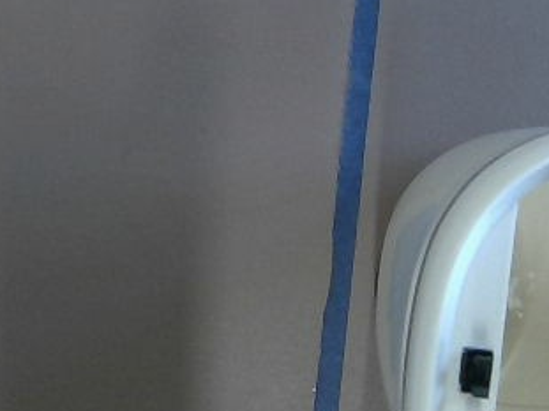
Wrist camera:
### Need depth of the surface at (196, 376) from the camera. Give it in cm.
Roughly 34.8 cm.

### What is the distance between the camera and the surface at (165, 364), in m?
It's about 0.348 m away.

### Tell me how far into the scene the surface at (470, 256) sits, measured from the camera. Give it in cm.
That's 20.3 cm.

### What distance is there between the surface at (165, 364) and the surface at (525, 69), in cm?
It comes to 19.3 cm.

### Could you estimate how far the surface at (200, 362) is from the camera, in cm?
34.7 cm.

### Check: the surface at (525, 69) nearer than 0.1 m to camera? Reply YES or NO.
NO

